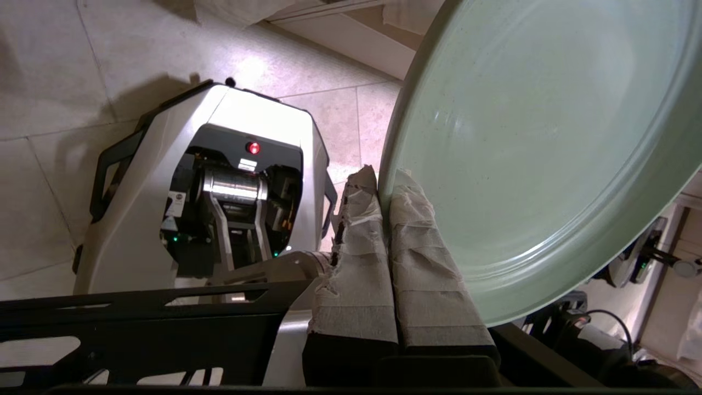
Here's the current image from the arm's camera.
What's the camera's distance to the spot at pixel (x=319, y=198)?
0.931 m

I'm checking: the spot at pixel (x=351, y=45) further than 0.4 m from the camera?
yep

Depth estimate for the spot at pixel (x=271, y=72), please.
1.011 m

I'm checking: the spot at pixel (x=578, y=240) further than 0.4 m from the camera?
nope

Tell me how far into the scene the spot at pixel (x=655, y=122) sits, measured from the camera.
0.187 m

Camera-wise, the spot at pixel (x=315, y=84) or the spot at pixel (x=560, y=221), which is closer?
the spot at pixel (x=560, y=221)

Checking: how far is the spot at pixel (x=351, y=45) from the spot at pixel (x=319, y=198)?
0.381 m

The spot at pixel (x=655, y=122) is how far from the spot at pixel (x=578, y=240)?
0.073 m

